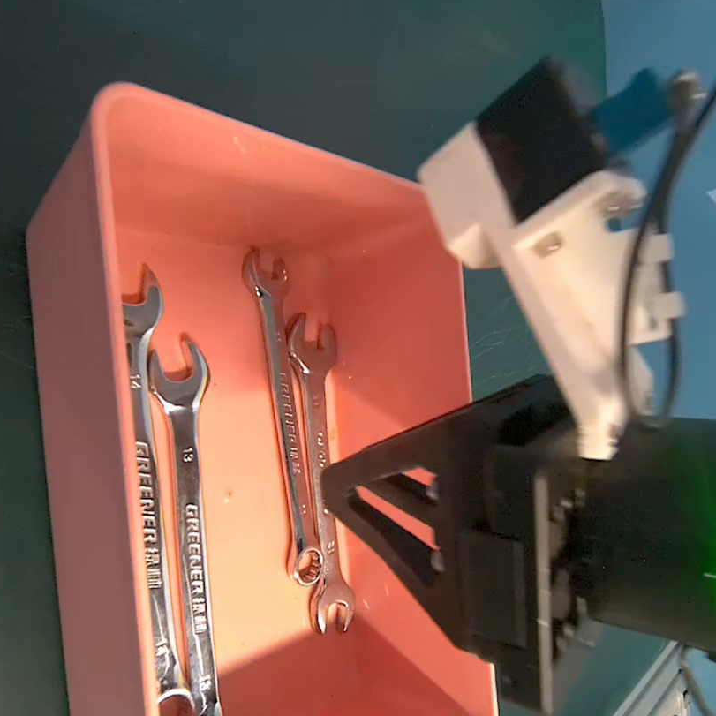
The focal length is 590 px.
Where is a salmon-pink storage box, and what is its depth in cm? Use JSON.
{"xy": [365, 711], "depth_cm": 28.8}
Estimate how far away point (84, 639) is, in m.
0.19
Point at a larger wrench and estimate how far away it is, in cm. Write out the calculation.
Location: (270, 283)
Edges: (265, 272), (312, 584)
Apparent size = sqrt((312 - 265)^2 + (584 - 272)^2) = 316 px
True size: about 14.4 cm
Depth = focal length * true size / apparent size = 590 * 14.4 / 316 = 26.9 cm
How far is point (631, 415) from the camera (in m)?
0.16
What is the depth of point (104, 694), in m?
0.18
